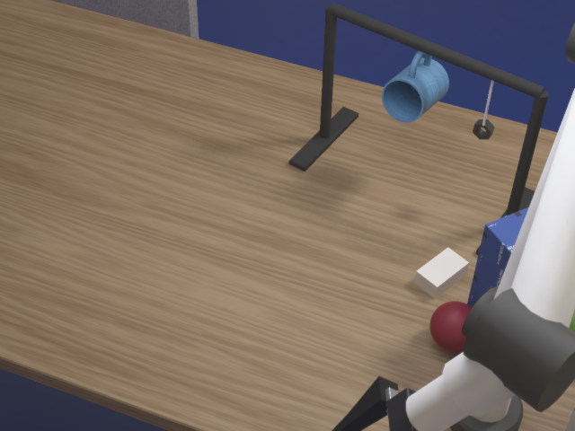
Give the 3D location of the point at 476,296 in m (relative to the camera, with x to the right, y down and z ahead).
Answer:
(0.248, 0.107, 1.335)

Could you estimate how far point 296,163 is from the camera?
62.55 inches

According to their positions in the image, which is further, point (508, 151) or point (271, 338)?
point (508, 151)

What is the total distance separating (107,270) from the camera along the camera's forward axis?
4.743 ft

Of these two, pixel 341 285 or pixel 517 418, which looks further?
pixel 341 285

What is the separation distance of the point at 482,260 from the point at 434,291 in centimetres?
13.9

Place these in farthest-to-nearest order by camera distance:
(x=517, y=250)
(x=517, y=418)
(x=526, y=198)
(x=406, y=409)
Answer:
(x=526, y=198), (x=517, y=418), (x=517, y=250), (x=406, y=409)

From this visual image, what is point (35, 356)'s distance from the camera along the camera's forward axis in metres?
1.341

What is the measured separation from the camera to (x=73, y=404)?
2318 mm

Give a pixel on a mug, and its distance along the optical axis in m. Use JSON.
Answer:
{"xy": [424, 82], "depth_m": 1.421}

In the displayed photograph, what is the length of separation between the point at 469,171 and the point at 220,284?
445 mm

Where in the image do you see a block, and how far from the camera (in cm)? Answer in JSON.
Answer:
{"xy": [441, 273], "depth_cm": 141.7}

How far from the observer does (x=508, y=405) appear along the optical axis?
4.051 ft

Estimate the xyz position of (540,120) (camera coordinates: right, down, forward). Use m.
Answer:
(0.337, -0.126, 1.357)

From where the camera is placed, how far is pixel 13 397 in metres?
2.329

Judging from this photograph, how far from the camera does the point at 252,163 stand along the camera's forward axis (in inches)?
63.06

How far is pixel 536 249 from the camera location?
0.840 m

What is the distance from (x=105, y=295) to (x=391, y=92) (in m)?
0.497

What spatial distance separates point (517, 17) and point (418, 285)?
2165 mm
